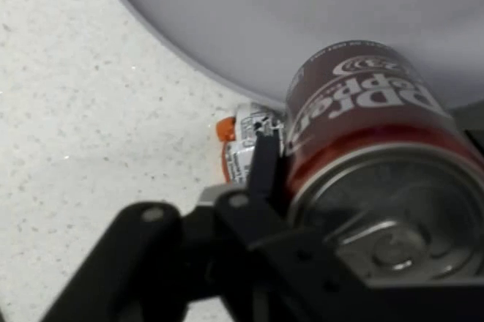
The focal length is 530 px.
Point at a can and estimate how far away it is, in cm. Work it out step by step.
Position in the image: (390, 182)
Opposite edges: (289, 168), (481, 156)
Apparent span = √((481 − 289)² + (168 − 156)²) = 192 px
Real span ≈ 4.9 cm
Depth = focal length × real span / apparent span = 530 × 4.9 / 192 = 13.5 cm
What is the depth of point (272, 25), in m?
0.234
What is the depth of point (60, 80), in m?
0.252
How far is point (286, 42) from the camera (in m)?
0.235
